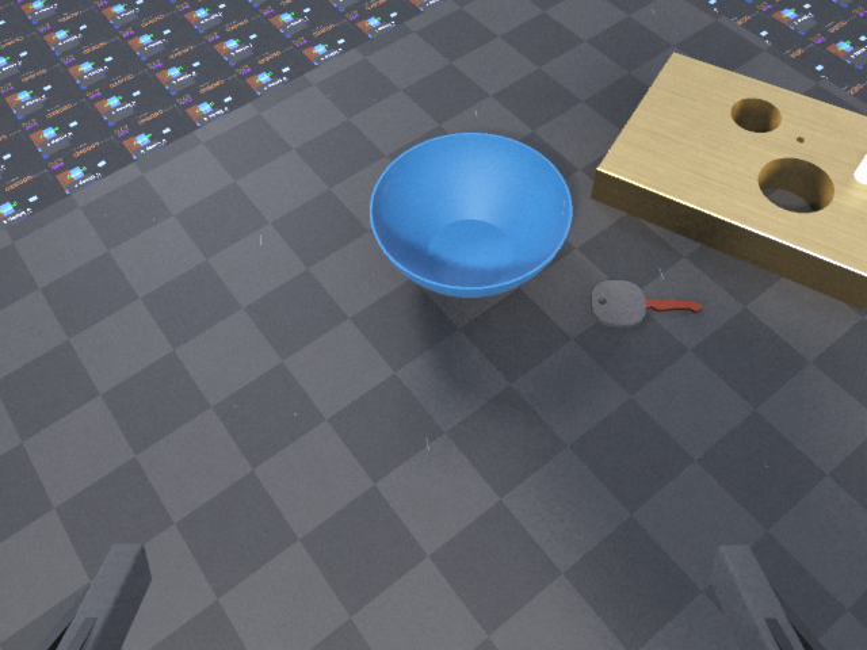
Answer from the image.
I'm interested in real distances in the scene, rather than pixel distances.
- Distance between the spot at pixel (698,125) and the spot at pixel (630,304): 0.112m
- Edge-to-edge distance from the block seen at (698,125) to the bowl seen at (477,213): 0.032m
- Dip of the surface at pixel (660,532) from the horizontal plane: 0 degrees
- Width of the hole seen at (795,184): 0.037m
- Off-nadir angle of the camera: 31 degrees
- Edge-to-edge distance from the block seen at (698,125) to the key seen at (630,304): 0.037m
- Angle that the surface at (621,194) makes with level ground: 90 degrees
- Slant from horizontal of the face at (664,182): 0 degrees
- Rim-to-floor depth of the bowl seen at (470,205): 0.038m
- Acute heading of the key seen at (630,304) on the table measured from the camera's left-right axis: 5 degrees
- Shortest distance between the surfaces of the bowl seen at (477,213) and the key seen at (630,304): 0.032m
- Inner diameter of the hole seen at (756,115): 0.027m
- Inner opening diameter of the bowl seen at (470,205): 0.094m
